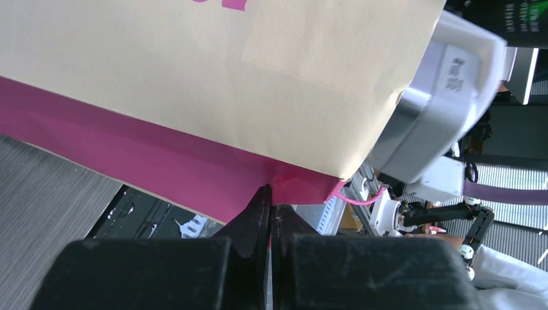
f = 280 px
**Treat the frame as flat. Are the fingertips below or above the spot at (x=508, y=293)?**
Above.

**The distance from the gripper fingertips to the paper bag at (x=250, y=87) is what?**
0.068 metres.

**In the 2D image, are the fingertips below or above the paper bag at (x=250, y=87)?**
Below.

